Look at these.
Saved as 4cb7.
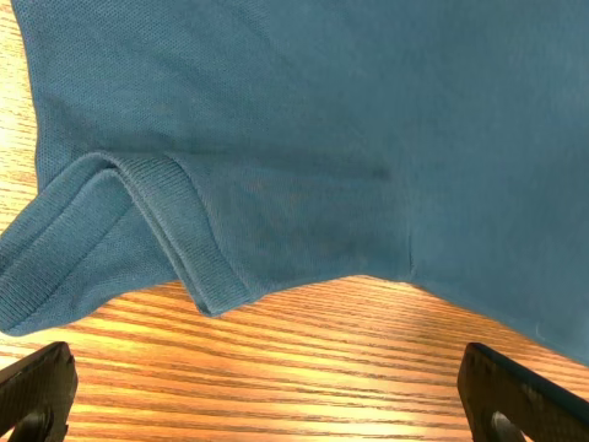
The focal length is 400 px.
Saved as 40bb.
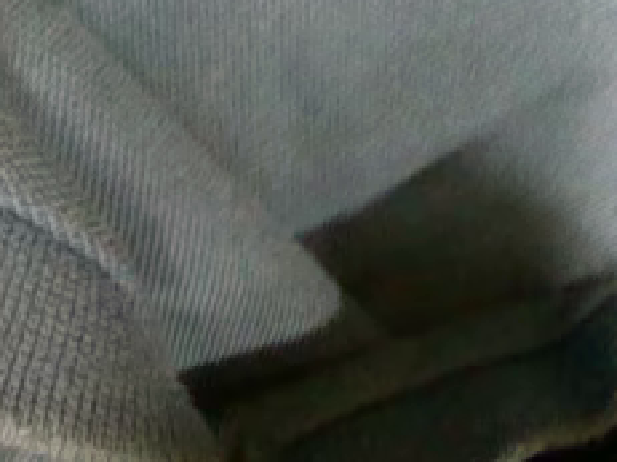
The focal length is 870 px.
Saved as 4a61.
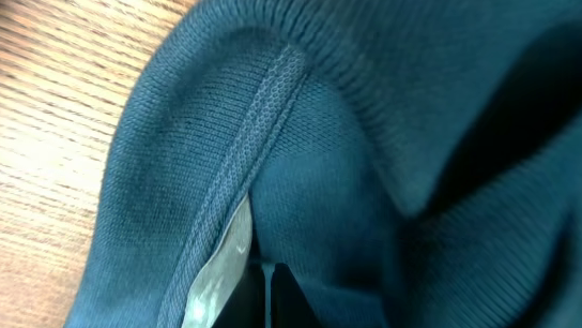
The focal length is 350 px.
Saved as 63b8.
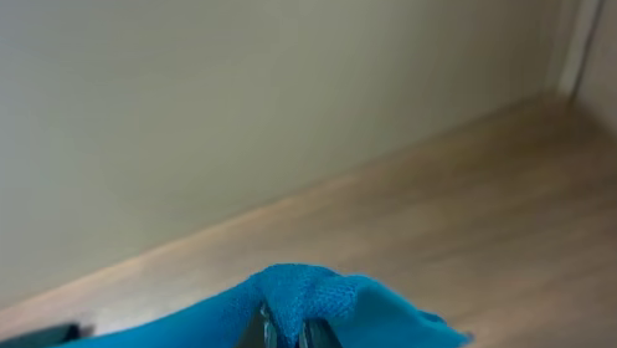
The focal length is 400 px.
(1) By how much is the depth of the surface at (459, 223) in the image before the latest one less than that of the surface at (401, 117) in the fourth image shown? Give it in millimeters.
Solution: 686
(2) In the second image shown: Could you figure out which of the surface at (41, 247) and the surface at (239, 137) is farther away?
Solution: surface at (239, 137)
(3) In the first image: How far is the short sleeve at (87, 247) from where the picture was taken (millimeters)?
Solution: 156
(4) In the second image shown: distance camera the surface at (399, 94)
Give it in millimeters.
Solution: 135
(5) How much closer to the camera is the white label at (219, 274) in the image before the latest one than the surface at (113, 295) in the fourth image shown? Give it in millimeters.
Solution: 715
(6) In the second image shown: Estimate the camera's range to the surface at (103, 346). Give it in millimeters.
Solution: 95
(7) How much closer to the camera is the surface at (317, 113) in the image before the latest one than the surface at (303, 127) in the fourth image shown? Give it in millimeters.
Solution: 623
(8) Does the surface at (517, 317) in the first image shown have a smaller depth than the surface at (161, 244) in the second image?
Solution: No
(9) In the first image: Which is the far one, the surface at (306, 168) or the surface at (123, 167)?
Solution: surface at (306, 168)
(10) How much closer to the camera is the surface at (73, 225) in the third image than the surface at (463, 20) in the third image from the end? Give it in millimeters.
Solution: 32
